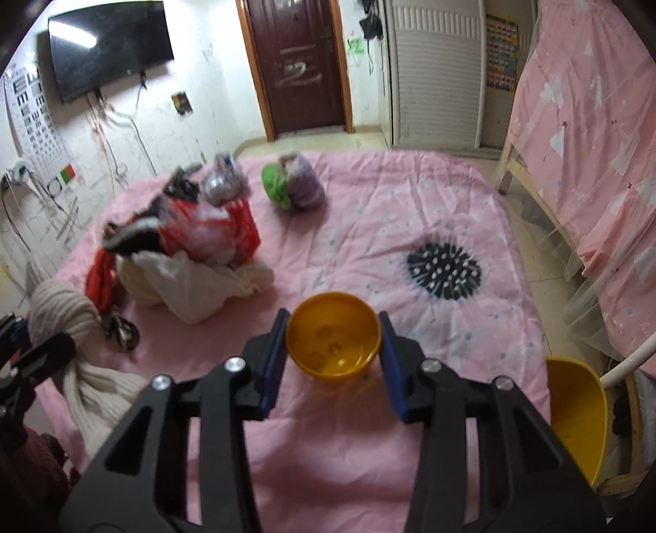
| sensor-to-pixel (146,160) distance | 109.9 cm |
| deeper object, pixel (447,173) vs the orange bowl at pixel (333,334) | Pixel (447,173) |
| Distance (the orange bowl at pixel (333,334), pixel (146,160)) | 158.9 cm |
| range offset pixel (361,194) behind pixel (253,356) | 13.5 cm |
